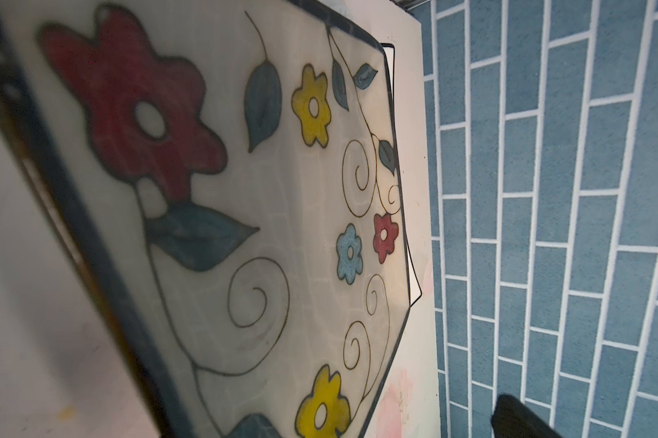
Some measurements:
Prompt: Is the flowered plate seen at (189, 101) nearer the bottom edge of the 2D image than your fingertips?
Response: no

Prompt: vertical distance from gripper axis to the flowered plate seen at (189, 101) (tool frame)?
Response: up 3.3 in

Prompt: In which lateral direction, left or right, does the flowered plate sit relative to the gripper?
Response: left

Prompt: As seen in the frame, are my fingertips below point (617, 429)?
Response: no

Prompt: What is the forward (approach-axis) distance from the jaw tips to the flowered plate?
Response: 1.3 in

